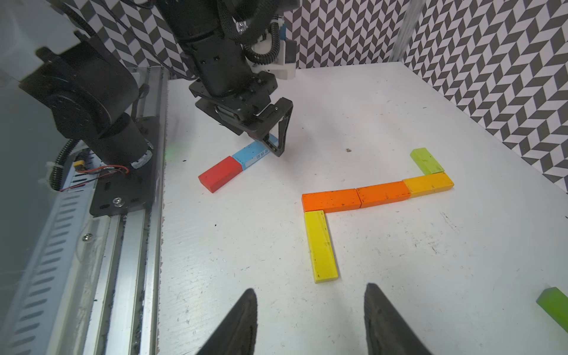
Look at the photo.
Determine the physical width of the yellow block @ (324, 268). No need to be exact.
29 millimetres

Not the pixel distance, the real one: how far is the red block @ (227, 169) from the blue block @ (255, 151)? No need to be exact.
60 millimetres

Give me the depth of the yellow block @ (324, 268). No need to be exact.
246 millimetres

Guess how far the red block @ (227, 169) is from the lens. No need to be exact.
324 millimetres

